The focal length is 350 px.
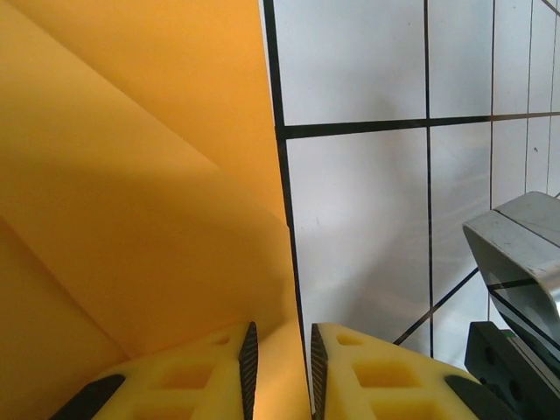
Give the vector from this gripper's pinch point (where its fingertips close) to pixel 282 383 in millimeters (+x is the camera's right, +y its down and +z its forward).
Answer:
(0, 19, 13)

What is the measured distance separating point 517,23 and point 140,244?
0.316 metres

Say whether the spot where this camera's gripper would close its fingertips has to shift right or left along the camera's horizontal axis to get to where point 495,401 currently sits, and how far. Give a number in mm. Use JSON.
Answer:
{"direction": "right", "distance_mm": 34}

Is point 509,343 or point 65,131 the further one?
point 509,343

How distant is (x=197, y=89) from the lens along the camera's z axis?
0.082 metres

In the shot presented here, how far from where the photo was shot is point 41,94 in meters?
0.060

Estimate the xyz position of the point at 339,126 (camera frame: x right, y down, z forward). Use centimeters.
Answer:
(2.2, -3.0, 12.1)

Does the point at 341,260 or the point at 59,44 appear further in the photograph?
the point at 341,260

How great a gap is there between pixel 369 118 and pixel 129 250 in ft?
0.331

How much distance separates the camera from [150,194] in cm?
7.4

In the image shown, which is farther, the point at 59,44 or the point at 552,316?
the point at 552,316

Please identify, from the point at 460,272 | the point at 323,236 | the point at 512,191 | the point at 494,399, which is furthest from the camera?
the point at 512,191

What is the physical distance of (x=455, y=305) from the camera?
8.34 inches

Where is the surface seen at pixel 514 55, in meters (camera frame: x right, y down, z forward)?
(0.180, -0.119, 0.260)

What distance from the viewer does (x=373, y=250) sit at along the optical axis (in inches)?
5.60

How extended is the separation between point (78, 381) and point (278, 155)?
7.3cm

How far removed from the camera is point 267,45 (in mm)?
97

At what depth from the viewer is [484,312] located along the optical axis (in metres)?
0.254

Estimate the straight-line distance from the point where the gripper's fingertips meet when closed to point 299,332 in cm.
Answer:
2.3

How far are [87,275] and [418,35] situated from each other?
0.534ft

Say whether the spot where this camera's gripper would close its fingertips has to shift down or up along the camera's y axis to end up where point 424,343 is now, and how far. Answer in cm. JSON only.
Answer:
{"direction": "down", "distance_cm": 3.7}

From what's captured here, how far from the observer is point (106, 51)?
6.8 cm

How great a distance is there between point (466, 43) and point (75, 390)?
0.234m

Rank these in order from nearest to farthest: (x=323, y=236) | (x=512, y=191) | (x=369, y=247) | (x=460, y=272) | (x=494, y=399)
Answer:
(x=494, y=399)
(x=323, y=236)
(x=369, y=247)
(x=460, y=272)
(x=512, y=191)

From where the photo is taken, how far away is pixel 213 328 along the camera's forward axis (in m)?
0.088

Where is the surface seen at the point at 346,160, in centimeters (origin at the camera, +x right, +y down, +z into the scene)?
(2.5, -1.9, 12.6)

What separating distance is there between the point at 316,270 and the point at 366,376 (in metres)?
0.050
